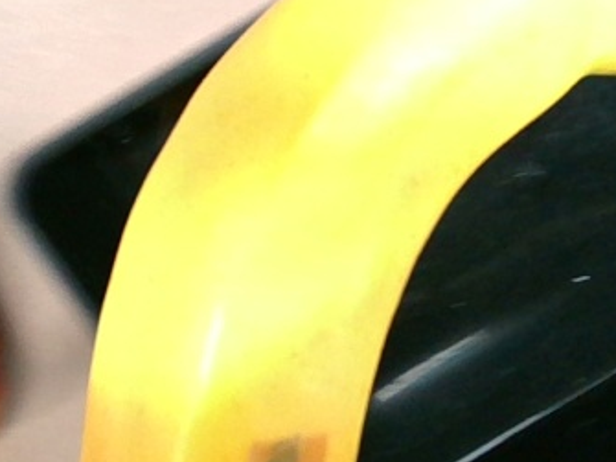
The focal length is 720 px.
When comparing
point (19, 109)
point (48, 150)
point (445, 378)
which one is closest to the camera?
point (48, 150)

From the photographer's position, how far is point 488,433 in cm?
34.3

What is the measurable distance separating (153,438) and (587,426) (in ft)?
0.936

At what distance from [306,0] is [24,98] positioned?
0.199 m

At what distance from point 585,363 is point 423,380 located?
7.8 centimetres

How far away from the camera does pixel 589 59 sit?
10.7 cm

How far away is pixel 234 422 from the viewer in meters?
0.091

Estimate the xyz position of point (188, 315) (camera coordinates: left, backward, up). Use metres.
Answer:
(0.015, -0.090, -0.011)

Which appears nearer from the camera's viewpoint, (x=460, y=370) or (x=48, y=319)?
(x=48, y=319)

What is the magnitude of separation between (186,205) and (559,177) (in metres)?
0.254

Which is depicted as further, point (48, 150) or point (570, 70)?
point (48, 150)

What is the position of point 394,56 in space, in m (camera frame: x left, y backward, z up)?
(-0.011, -0.091, 0.023)

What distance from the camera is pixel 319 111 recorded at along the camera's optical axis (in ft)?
0.293

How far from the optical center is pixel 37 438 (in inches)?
11.91

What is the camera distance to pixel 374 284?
0.315ft

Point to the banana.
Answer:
(346, 227)

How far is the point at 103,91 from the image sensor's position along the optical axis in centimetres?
26.8

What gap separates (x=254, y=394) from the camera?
91 millimetres
